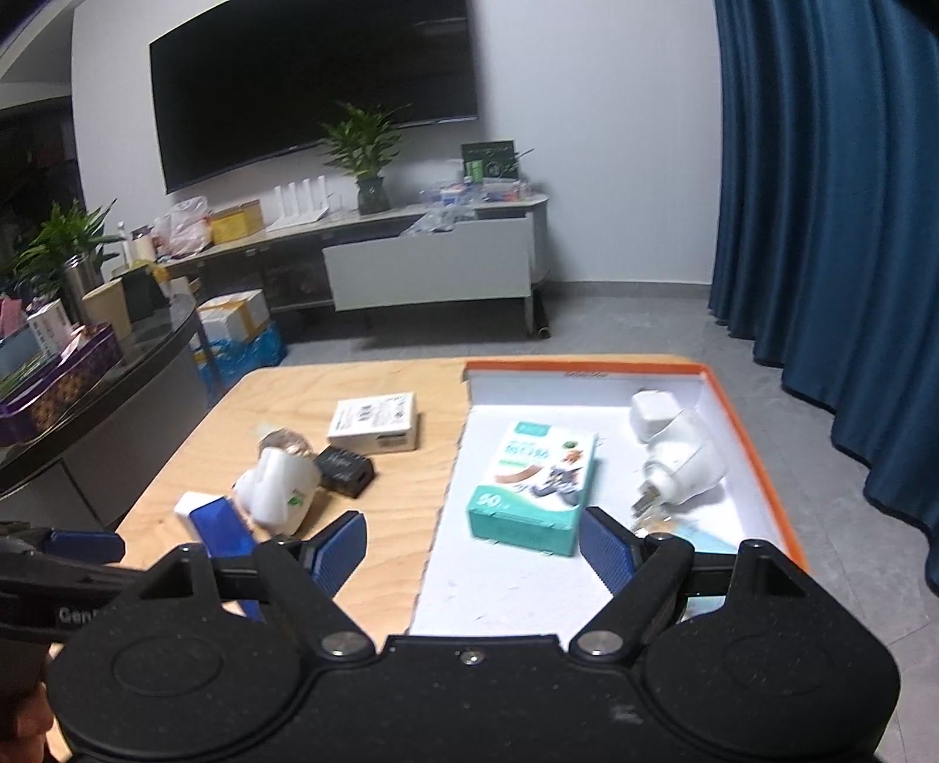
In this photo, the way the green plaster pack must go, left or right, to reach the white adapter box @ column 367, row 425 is left.
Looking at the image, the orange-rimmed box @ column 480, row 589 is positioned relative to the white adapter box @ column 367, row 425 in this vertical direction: down.
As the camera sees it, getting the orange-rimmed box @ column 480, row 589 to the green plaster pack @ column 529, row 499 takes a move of 1.2 inches right, 2.2 inches up and 0.7 inches forward.
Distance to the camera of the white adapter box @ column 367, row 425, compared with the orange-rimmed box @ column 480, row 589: farther.
